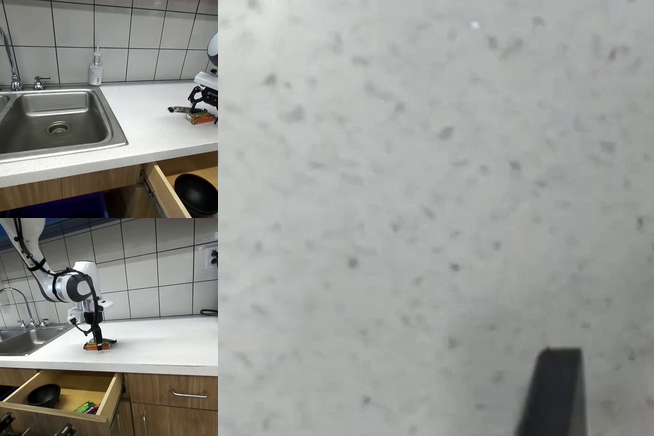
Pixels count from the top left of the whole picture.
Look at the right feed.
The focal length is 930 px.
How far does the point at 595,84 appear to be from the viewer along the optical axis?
152 mm

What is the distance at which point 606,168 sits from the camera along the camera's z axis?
15.6cm

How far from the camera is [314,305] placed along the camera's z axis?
6.60 inches

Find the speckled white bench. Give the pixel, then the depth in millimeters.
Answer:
[383,144], 159 millimeters

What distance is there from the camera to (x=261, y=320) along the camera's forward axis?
0.17 meters

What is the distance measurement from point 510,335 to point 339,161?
0.04 meters

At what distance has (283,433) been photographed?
175 millimetres

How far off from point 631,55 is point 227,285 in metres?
0.08

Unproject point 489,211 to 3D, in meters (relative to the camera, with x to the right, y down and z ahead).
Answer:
(0.009, -0.001, 0.160)

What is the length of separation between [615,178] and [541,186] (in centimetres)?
1.3

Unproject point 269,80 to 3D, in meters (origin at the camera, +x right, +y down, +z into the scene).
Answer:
(-0.025, -0.021, 0.158)

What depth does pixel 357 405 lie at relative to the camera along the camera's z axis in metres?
0.17

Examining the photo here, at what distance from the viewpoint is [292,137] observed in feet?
0.53

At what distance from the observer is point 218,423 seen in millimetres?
176

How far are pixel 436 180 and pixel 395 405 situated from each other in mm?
42
